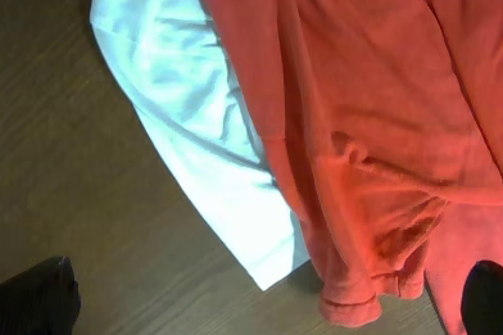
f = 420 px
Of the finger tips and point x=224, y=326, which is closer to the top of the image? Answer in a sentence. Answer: The finger tips are nearer the top of the image than point x=224, y=326.
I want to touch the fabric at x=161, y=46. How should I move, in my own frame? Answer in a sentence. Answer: Relative to the gripper's fingertips, the fabric at x=161, y=46 is positioned 7.0 cm left, 0.9 cm up and 18.7 cm forward.
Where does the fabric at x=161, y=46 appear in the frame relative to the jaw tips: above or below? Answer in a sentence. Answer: The fabric at x=161, y=46 appears above the jaw tips in the frame.
